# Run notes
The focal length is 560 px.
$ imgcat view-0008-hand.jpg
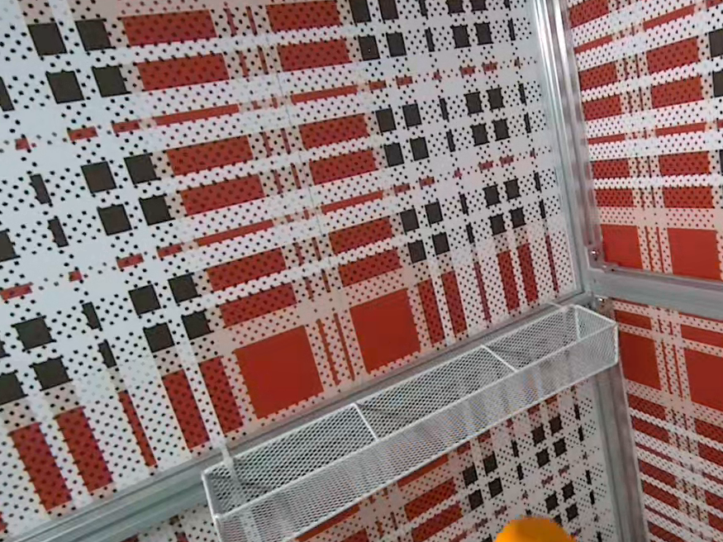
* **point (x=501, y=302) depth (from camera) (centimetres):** 68
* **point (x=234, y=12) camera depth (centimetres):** 56
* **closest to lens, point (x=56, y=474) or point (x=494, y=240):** point (x=56, y=474)
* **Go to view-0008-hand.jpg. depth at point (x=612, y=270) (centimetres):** 65
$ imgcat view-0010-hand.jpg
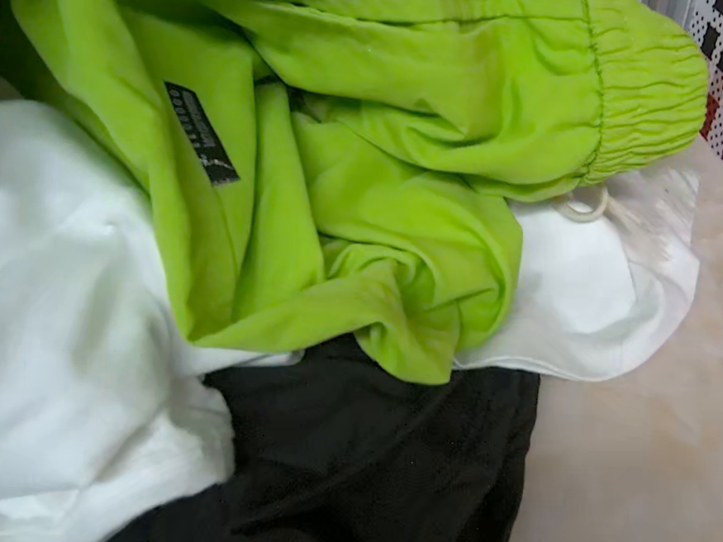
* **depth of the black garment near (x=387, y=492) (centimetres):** 18
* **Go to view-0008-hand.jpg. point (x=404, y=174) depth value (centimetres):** 62
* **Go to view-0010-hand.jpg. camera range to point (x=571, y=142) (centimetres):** 19
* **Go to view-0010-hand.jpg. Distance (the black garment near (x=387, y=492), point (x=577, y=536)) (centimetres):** 8
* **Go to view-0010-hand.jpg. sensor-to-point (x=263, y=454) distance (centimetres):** 20
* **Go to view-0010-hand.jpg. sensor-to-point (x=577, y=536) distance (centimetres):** 19
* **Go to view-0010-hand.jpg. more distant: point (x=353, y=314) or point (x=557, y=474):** point (x=557, y=474)
